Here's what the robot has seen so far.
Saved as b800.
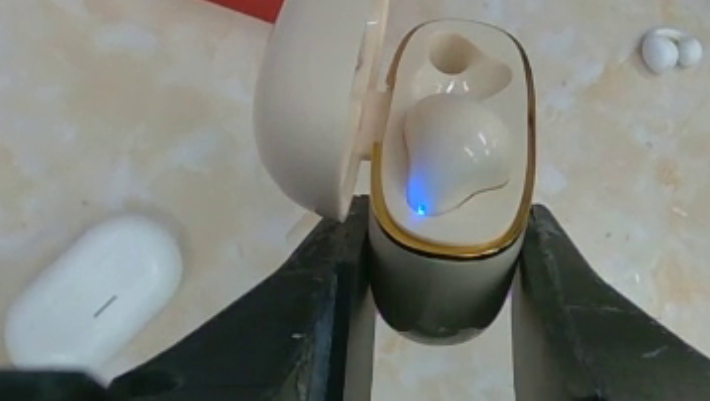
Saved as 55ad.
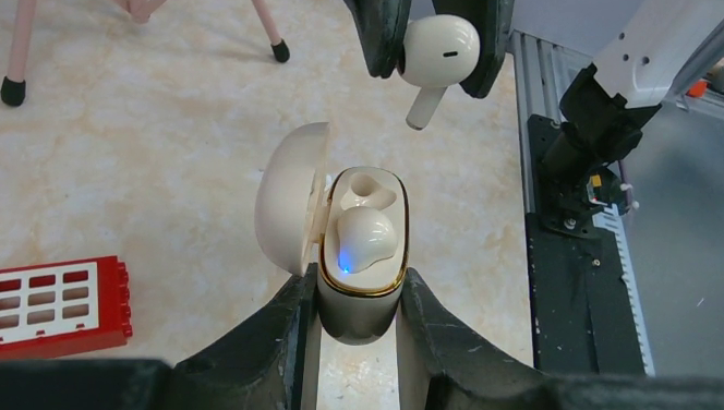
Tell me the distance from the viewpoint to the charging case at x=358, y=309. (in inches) 4.6 in.
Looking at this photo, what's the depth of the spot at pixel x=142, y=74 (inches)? 21.0 in.
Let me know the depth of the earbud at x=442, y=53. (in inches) 4.0 in.
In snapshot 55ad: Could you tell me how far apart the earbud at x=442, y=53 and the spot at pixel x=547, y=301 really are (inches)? 17.5 in.
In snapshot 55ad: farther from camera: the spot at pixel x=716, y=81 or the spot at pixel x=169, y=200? The spot at pixel x=716, y=81.
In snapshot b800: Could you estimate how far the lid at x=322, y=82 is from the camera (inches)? 4.5 in.
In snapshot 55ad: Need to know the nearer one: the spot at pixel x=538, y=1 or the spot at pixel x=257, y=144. The spot at pixel x=257, y=144.
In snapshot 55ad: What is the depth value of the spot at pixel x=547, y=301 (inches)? 19.2 in.
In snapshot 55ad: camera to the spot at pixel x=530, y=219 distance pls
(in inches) 21.7 in.
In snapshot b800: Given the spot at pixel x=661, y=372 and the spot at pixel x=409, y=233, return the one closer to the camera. The spot at pixel x=661, y=372.
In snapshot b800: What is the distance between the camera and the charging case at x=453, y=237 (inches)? 4.5 in.
